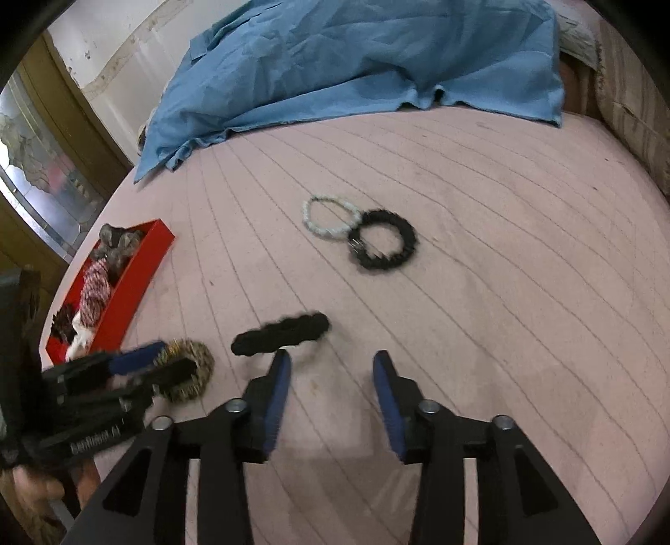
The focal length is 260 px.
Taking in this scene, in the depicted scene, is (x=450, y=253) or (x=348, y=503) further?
(x=450, y=253)

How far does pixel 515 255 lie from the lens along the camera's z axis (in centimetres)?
14.6

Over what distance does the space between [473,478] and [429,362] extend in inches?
2.81

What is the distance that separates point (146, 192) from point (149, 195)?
41 mm

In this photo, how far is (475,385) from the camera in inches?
4.54

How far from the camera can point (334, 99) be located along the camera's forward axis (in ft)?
1.159

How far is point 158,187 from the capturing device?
42.8 centimetres

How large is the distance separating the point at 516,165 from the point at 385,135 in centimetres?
16.2

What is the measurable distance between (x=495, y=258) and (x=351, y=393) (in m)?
0.130

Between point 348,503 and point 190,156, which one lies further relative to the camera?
point 190,156

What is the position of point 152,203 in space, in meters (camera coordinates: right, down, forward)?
(-0.344, -0.166, 0.391)

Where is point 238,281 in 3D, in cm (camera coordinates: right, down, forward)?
(-7.7, -0.6, 20.7)

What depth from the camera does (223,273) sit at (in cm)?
21.8

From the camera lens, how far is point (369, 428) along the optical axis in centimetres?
12.1

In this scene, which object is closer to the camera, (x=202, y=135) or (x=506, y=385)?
(x=506, y=385)

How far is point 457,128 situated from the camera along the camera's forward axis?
24.7 centimetres

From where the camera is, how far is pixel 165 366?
139 millimetres

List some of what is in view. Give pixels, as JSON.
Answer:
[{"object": "black hair tie", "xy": [280, 334]}]
